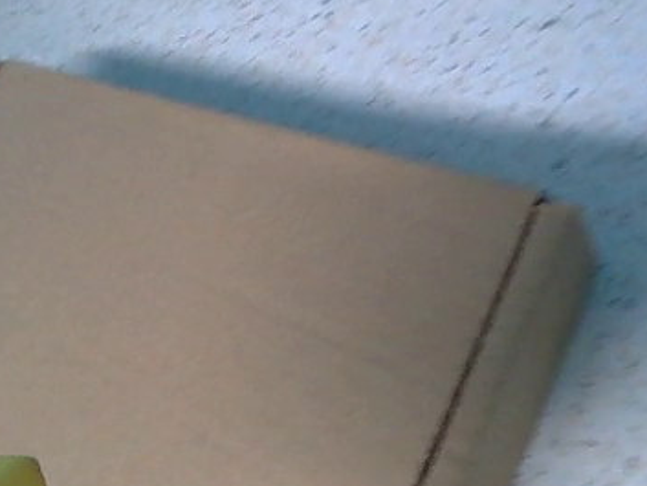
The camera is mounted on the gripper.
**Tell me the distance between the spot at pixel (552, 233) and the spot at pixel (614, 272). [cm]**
5 cm.

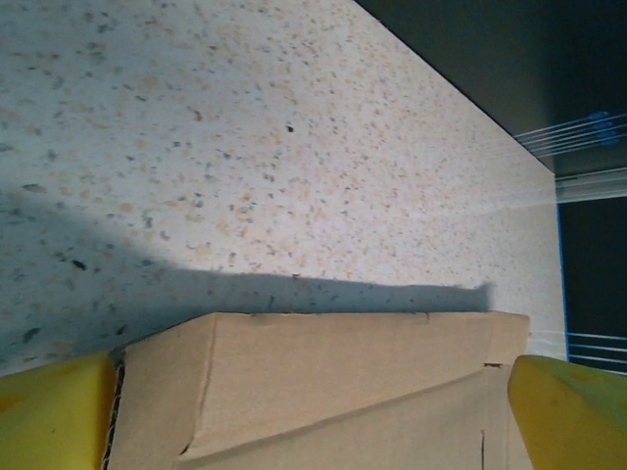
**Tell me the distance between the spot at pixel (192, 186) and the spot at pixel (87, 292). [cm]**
5 cm.

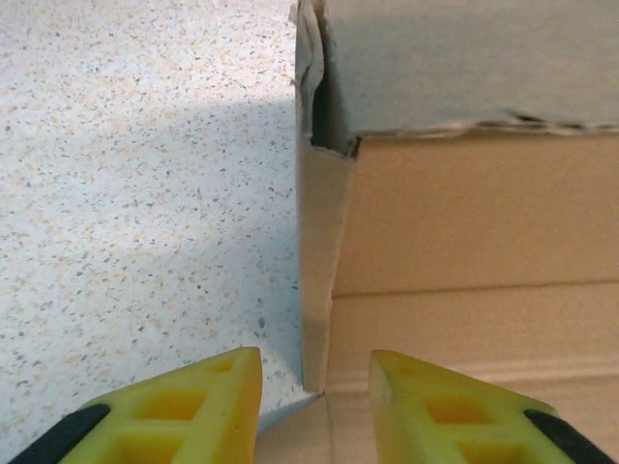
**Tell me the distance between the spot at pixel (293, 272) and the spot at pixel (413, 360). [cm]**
14 cm.

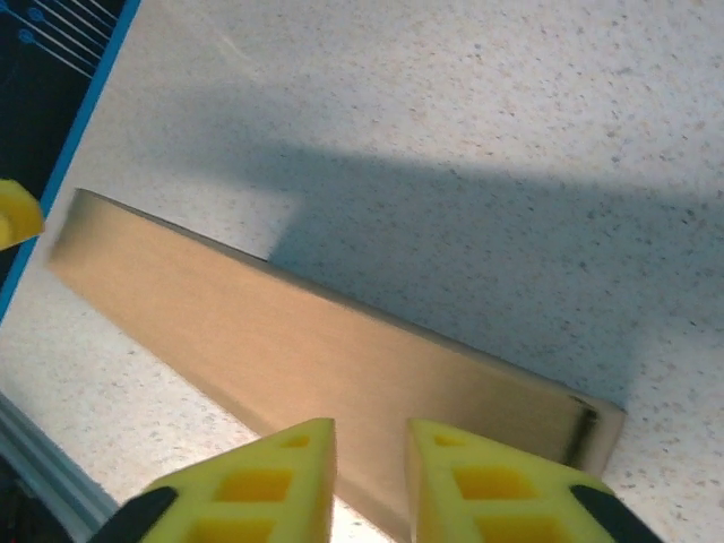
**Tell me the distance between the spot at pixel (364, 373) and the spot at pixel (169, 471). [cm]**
32 cm.

